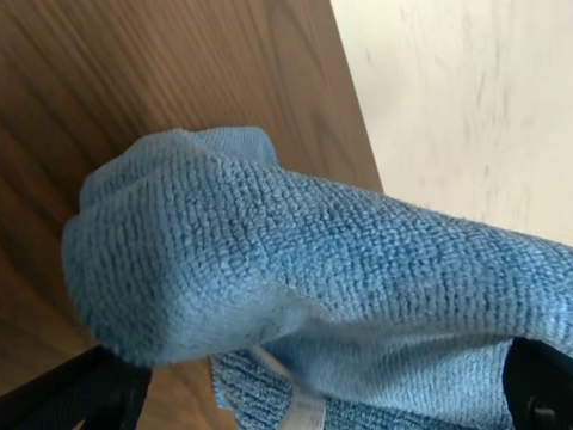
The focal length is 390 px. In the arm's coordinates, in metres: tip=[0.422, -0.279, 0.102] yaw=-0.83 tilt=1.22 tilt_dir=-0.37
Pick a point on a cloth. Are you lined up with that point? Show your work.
Cloth: pixel (332, 263)
Going straight down, the gripper lands at: (31, 303)
Error right in the picture ≈ -0.010 m, after correcting for the viewing angle (in raw pixels, the point is right of the landing spot)
Error up in the picture ≈ 0.024 m
Picture right, in the arm's axes = (cos(yaw), sin(yaw)) = (cos(-0.83), sin(-0.83)) = (0.675, -0.738)
Picture up, in the arm's axes = (-sin(yaw), cos(yaw)) = (0.738, 0.675)
Move = error right × picture right + error up × picture up = -0.010 × (0.675, -0.738) + 0.024 × (0.738, 0.675) = (0.011, 0.024) m
Target = tip + move = (0.422, -0.279) + (0.011, 0.024) = (0.433, -0.255) m
Length of the move = √(0.011² + 0.024²) = 0.026 m
Lined up (within 0.02 m)? 0.026 ≥ 0.02, so no
